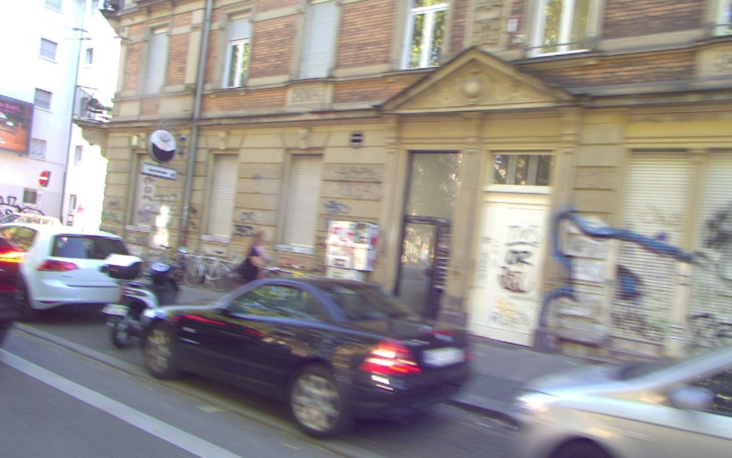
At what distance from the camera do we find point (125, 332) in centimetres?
761

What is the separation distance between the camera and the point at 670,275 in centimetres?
919

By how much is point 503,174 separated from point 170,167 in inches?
406

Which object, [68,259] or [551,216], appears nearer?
[68,259]

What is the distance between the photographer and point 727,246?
28.5ft

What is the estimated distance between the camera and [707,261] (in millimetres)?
8851

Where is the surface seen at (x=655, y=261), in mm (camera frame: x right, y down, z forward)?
(4934, 533, 9360)

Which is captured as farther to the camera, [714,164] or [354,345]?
[714,164]

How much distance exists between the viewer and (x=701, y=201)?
9.01 metres

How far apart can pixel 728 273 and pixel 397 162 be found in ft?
22.2

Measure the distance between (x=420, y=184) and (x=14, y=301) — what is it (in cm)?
871

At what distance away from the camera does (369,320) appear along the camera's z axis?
5120 millimetres

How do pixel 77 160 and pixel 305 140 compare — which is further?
pixel 77 160

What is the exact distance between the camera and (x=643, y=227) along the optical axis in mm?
9554

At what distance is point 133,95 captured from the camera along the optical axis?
63.6 ft

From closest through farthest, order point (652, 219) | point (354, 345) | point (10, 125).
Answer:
1. point (354, 345)
2. point (652, 219)
3. point (10, 125)

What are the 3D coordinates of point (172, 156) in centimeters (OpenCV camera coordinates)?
(-550, -195, 1693)

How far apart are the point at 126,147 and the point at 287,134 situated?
713 cm

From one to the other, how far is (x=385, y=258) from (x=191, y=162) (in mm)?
7491

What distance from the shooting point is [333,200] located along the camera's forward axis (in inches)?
540

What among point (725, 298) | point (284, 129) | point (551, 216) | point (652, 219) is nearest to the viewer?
point (725, 298)

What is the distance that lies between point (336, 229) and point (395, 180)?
173 centimetres

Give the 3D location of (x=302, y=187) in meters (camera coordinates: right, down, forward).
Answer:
(-1.58, -1.01, 14.78)
